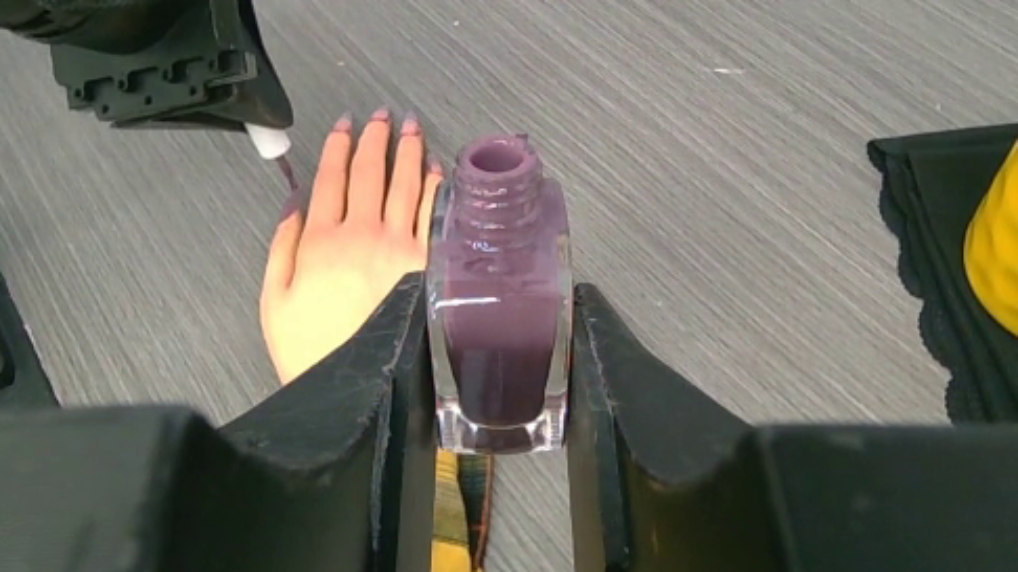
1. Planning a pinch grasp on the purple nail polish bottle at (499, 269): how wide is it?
The purple nail polish bottle at (499, 269) is roughly 0.020 meters across.
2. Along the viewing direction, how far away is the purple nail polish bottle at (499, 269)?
The z-distance from the camera to the purple nail polish bottle at (499, 269) is 0.112 meters.
